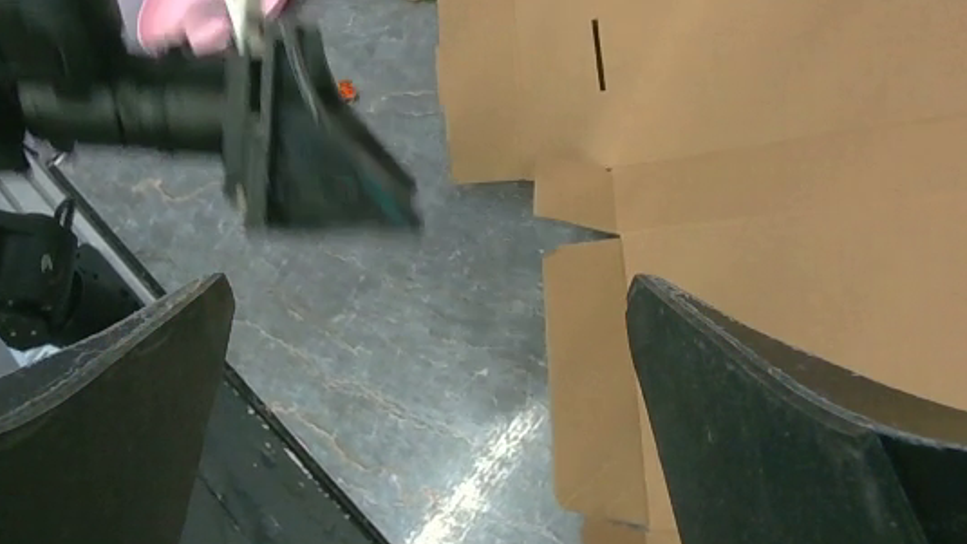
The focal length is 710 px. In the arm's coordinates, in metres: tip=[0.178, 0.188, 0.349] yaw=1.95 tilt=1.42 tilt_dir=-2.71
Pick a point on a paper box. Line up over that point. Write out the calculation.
Paper box: at (758, 87)
Where the gripper would land: (626, 502)
Offset right in the image ≈ 0.137 m
Offset up in the image ≈ 0.270 m
Image right, in the arm's axes = (cos(yaw), sin(yaw)) = (cos(1.95), sin(1.95)) = (-0.370, 0.929)
Image up, in the arm's axes = (-sin(yaw), cos(yaw)) = (-0.929, -0.370)
Move = offset right × image right + offset up × image up = 0.137 × (-0.370, 0.929) + 0.270 × (-0.929, -0.370) = (-0.302, 0.027) m
New position = tip + move = (0.178, 0.188) + (-0.302, 0.027) = (-0.124, 0.215) m
Distance to move = √((-0.302)² + 0.027²) = 0.303 m
Lined up before moving (within 0.02 m)? 0.303 ≥ 0.02, so no
